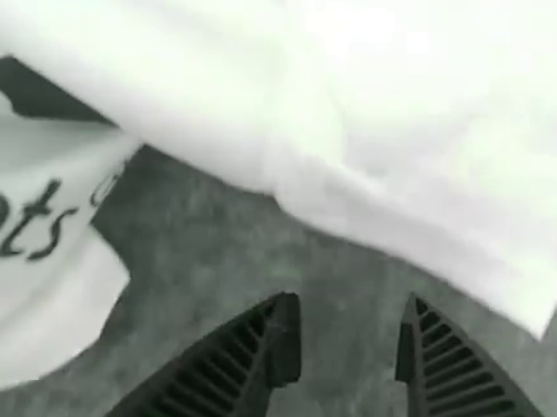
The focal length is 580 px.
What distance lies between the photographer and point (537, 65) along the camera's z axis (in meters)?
0.152

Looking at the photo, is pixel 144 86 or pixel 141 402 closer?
pixel 141 402

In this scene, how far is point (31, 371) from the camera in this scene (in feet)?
0.473

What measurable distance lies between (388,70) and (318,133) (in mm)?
24

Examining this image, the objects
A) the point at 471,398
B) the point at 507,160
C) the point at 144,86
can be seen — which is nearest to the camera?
the point at 471,398

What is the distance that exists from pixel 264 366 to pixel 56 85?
0.075 m

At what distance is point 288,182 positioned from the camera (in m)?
0.148

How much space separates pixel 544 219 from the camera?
0.163 m

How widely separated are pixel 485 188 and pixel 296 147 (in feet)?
0.183

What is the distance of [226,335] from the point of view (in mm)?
115

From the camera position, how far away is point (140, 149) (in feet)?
0.464

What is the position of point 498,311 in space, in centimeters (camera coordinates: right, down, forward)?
(6.6, 3.1, 16.8)

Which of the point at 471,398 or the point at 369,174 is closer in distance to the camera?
the point at 471,398

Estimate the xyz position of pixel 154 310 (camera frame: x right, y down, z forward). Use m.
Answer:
(-0.031, 0.026, 0.151)

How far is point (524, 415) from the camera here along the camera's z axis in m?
0.089

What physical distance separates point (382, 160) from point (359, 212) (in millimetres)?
15

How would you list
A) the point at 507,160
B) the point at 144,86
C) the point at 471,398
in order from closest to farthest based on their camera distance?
the point at 471,398
the point at 144,86
the point at 507,160

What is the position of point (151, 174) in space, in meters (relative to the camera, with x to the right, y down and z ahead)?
(-0.030, -0.008, 0.143)

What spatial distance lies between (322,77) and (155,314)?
0.073 m

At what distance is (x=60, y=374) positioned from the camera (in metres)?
0.151

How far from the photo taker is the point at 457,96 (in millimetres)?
150

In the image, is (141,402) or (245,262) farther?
(245,262)

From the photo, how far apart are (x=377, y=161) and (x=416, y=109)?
1.7 cm
